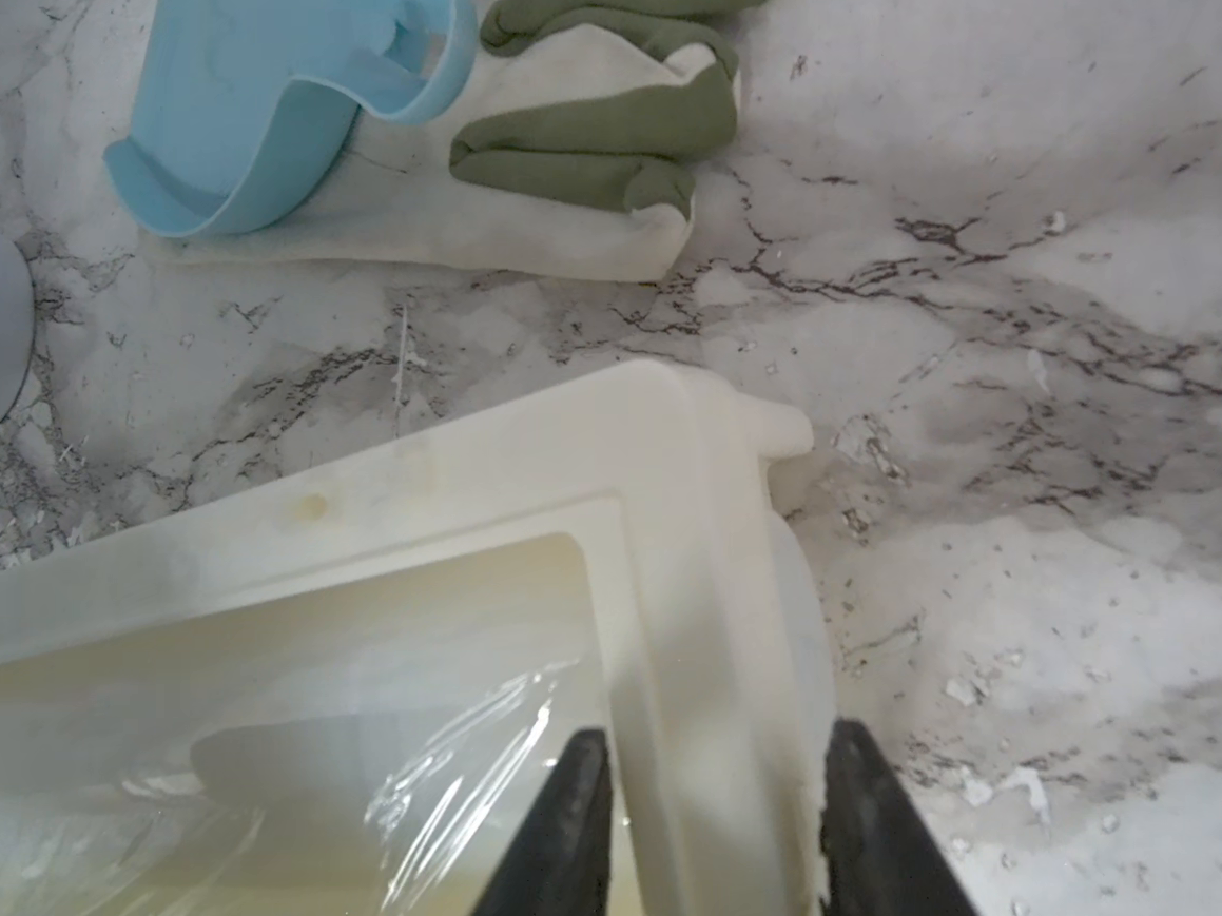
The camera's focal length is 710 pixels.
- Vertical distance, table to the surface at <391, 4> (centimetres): 4.1
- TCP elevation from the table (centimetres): 7.2
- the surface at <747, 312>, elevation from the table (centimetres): 0.0
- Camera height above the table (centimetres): 16.3
